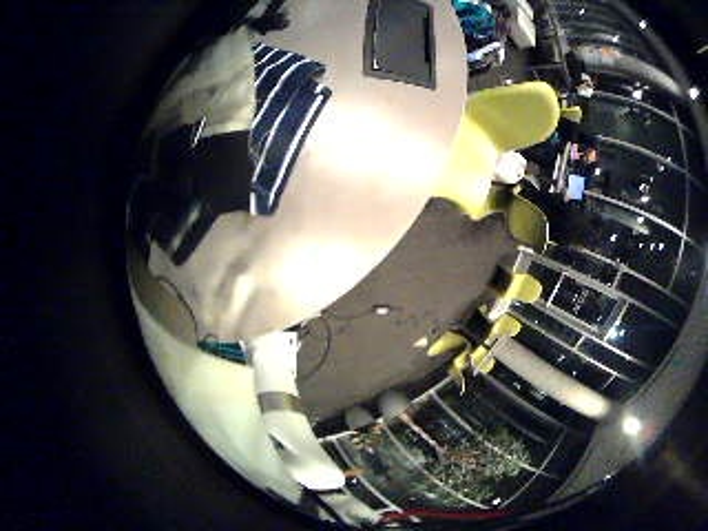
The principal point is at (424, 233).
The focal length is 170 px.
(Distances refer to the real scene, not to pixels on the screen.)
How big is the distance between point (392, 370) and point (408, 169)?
252.6 centimetres

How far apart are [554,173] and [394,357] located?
364.7 cm

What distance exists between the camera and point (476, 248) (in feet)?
6.517

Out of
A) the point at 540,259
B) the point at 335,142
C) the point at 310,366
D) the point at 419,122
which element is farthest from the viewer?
the point at 540,259

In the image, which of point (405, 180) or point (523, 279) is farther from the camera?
point (523, 279)

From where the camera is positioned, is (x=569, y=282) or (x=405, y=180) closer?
(x=405, y=180)

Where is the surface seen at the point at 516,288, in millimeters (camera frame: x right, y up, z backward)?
(1499, -893, -2419)

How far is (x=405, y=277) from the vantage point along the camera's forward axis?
1405 millimetres

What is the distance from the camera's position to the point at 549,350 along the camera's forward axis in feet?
14.506

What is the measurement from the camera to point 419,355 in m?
2.064

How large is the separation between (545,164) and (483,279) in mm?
1822

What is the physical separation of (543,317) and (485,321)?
391.8cm

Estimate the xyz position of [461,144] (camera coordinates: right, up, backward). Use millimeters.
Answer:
(169, 408, -698)

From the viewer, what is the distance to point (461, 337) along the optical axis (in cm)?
223.3

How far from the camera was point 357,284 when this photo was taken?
1127 millimetres

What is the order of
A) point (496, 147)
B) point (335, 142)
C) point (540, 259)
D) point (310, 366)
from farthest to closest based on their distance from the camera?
point (540, 259)
point (310, 366)
point (496, 147)
point (335, 142)

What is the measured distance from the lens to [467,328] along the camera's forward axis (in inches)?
105.88

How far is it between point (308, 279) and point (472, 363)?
3.534 meters

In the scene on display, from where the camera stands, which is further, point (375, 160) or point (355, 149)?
point (375, 160)

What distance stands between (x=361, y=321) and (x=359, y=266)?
50.52 inches

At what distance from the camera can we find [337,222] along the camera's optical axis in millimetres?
220

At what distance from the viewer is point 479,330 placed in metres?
2.713

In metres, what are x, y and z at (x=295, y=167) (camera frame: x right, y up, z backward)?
(-0.157, 0.081, -0.161)
